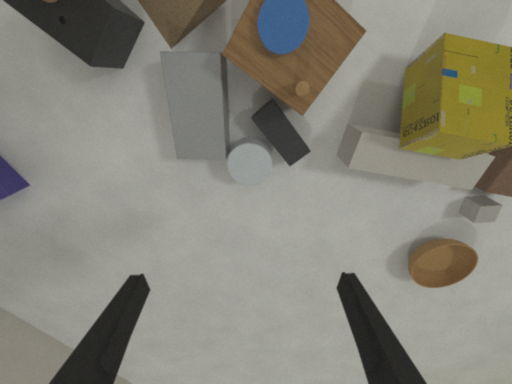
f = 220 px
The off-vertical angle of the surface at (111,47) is 0°.
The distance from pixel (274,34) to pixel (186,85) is 86 mm.
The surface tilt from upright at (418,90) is 0°.
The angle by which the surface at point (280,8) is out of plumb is 90°.
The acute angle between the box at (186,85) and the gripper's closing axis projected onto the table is 89°.
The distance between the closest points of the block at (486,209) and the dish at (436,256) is 32 mm.
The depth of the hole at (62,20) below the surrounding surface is 4 mm.
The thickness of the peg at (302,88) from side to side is 10 mm.
